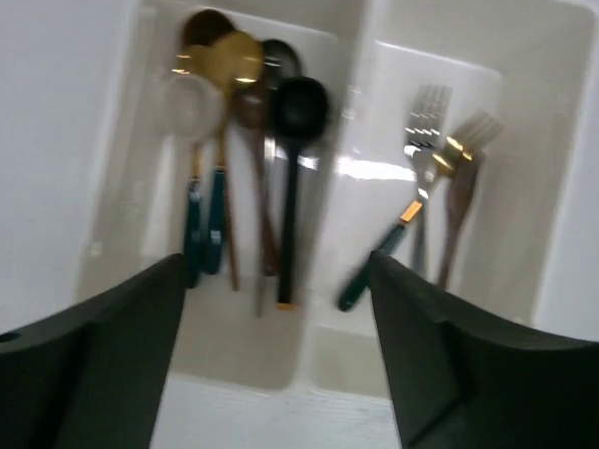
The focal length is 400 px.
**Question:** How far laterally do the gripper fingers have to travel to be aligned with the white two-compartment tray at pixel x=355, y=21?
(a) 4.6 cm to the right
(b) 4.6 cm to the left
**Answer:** (a) 4.6 cm to the right

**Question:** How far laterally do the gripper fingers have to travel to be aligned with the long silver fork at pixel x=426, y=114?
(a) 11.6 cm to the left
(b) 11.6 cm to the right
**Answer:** (b) 11.6 cm to the right

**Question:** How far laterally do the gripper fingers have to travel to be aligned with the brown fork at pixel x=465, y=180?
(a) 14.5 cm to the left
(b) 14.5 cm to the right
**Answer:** (b) 14.5 cm to the right

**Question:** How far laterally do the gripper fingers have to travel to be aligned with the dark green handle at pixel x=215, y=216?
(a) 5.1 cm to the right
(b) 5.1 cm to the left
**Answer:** (b) 5.1 cm to the left

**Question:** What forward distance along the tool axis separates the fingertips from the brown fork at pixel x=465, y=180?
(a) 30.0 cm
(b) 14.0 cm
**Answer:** (b) 14.0 cm

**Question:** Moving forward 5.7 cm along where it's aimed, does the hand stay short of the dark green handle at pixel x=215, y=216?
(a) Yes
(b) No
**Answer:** (a) Yes

